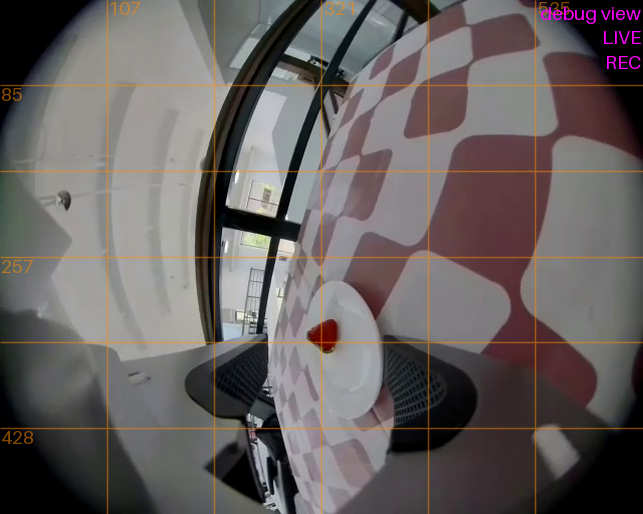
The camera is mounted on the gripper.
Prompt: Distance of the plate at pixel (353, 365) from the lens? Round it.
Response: 5 inches

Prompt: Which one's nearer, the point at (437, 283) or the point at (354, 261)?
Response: the point at (437, 283)

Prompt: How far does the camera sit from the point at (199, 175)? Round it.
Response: 12 inches

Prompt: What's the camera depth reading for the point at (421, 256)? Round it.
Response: 4 inches

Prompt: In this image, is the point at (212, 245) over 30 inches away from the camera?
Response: no

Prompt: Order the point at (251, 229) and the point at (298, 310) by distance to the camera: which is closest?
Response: the point at (298, 310)

